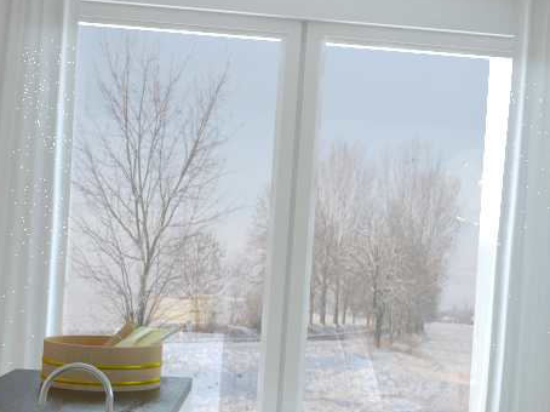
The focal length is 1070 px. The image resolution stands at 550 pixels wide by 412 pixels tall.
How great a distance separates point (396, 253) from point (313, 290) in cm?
42

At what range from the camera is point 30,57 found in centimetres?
479

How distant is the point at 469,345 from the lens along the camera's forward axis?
4918 mm

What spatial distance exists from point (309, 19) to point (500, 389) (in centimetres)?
189

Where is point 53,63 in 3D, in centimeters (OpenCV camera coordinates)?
(-96, -62, 484)

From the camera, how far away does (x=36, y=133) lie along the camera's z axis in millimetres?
4774

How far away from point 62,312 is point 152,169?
746mm

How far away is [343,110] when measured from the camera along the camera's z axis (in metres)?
4.95

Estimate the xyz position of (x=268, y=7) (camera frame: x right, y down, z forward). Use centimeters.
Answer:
(-3, -89, 488)

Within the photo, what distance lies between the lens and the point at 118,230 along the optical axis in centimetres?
494

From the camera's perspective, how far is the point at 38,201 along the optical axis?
4791 mm

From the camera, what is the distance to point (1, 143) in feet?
15.7

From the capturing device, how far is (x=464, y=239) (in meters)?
4.94

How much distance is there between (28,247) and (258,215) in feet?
3.30

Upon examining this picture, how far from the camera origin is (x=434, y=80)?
496 centimetres

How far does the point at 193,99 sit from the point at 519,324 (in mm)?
1801

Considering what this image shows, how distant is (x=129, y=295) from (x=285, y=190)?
2.78 feet

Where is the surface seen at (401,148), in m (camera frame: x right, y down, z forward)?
(0.59, -0.27, 4.95)
